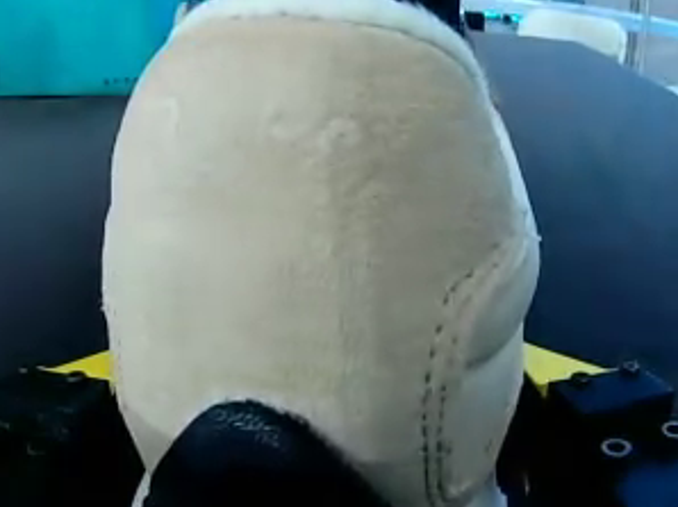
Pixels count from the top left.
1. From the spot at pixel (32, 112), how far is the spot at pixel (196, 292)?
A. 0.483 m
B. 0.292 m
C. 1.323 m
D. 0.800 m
A
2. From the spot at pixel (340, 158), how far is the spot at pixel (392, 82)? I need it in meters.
0.012 m
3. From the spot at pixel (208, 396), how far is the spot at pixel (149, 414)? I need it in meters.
0.014 m
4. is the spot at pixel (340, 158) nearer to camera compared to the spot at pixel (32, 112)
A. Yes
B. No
A
